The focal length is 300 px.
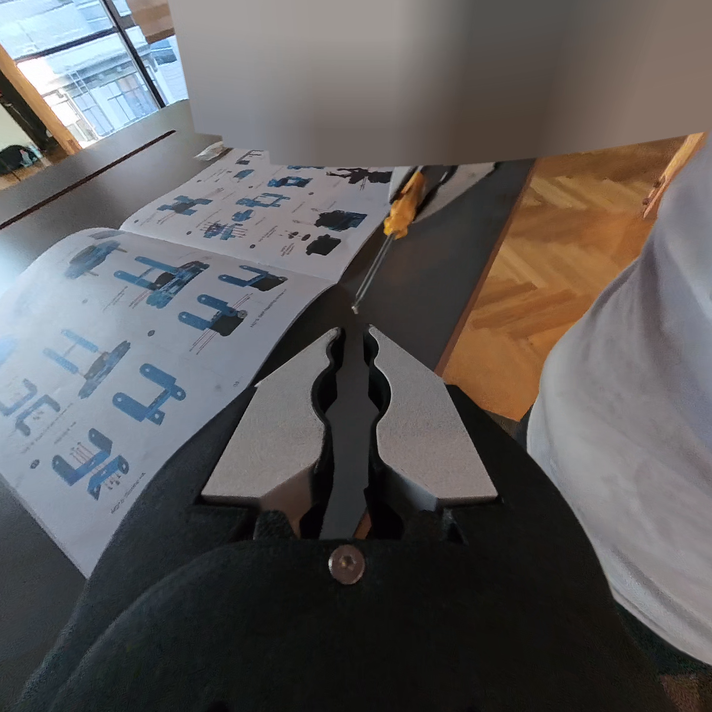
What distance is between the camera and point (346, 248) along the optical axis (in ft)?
0.792

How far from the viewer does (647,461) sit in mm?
206

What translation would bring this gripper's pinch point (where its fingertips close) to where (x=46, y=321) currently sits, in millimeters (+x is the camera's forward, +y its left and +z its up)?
(86, 247, 13)

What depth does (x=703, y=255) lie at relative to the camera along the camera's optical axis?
0.175 meters

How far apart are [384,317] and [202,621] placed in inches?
6.73

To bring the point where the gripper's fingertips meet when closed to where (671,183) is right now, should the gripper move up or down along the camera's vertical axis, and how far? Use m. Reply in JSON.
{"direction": "up", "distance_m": 0.108}

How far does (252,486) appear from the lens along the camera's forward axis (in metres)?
0.067

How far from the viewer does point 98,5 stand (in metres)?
2.507

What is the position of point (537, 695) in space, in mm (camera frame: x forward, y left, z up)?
(38, -23, -43)

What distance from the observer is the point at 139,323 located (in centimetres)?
21.4

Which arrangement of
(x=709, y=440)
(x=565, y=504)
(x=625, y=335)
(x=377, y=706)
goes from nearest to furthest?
(x=377, y=706)
(x=565, y=504)
(x=709, y=440)
(x=625, y=335)

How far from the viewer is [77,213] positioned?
37.5cm

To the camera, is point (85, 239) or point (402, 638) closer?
point (402, 638)

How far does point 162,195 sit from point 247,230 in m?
0.182

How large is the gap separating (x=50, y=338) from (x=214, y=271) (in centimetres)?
13.3

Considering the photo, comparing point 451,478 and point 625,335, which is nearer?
point 451,478

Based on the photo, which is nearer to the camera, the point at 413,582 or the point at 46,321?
the point at 413,582

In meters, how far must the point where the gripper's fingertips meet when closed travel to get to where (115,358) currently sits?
0.171

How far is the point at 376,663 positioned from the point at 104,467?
0.188 meters

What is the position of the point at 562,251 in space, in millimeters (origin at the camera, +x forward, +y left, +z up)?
(1824, -1262, 637)

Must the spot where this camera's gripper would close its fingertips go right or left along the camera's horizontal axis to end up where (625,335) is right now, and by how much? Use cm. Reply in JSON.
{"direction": "right", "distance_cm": 21.0}

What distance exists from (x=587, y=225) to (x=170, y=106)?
2.303 m

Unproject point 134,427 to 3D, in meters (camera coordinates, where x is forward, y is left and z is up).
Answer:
(0.173, 0.128, -0.042)

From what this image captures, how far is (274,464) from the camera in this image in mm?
71

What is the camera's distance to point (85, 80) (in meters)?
2.595

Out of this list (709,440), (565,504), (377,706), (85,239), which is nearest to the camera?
(377,706)

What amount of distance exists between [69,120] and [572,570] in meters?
4.152
